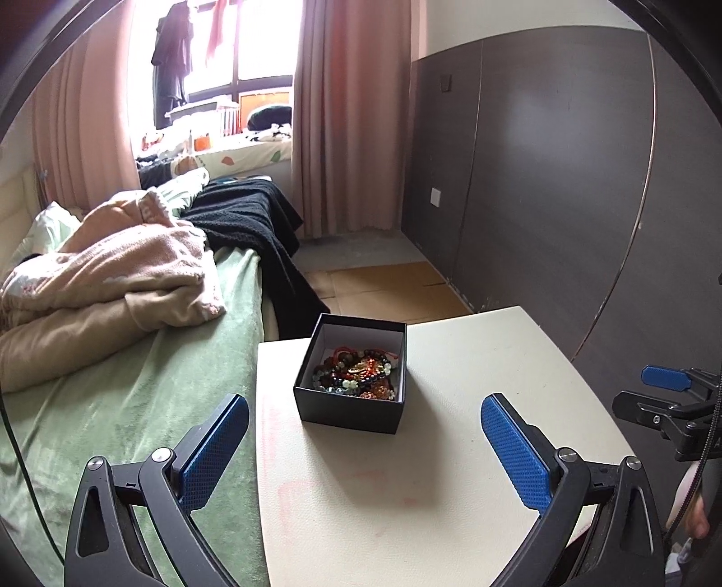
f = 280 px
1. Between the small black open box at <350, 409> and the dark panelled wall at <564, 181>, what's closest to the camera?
small black open box
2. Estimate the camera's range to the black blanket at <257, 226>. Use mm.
671
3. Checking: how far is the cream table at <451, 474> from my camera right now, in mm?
231
